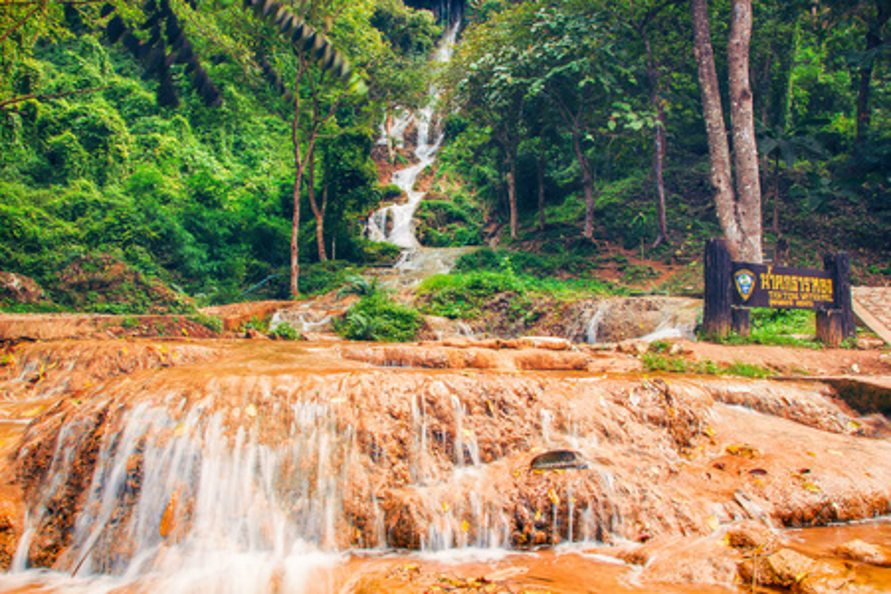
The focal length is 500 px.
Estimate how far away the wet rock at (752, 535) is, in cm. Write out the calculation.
Opposite edges: (725, 532), (779, 541)
Real size ≈ 39.8 cm
Apparent size = sqrt((779 - 725)^2 + (541 - 532)^2) = 55 px
Distance = focal length * real size / apparent size = 500 * 39.8 / 55 = 361.8 cm
